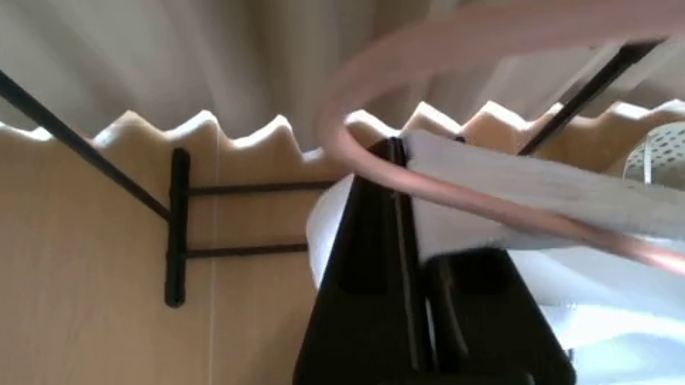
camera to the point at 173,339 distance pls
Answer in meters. 1.1
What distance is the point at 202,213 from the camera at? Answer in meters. 1.2
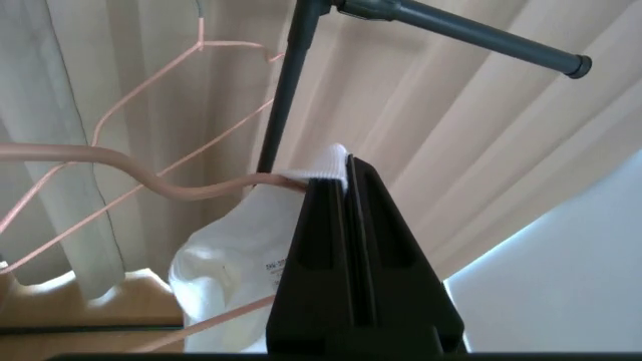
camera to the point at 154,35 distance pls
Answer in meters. 0.5
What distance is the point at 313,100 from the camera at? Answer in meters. 0.6
